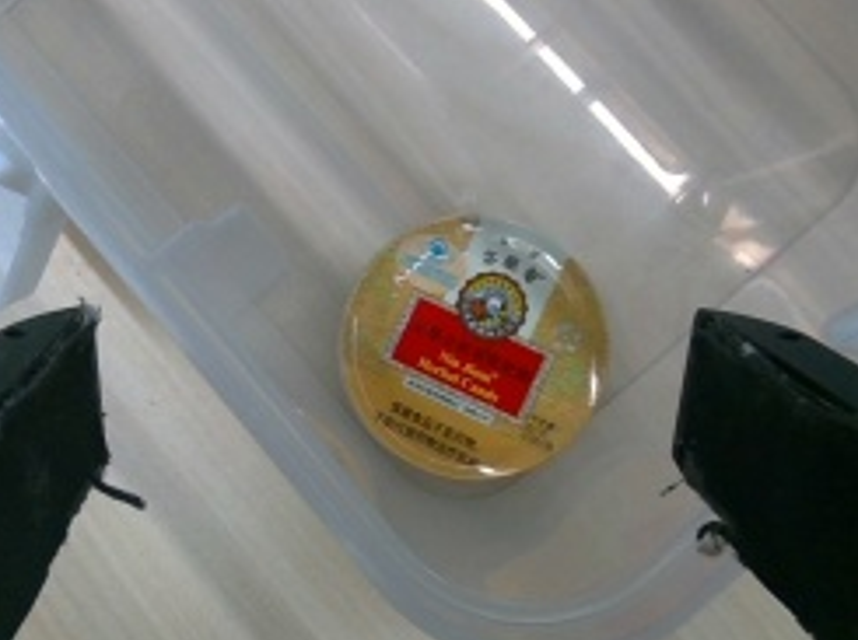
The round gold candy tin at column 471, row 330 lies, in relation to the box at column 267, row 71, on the right side of it in the image.
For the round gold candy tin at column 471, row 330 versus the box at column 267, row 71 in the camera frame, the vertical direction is down.
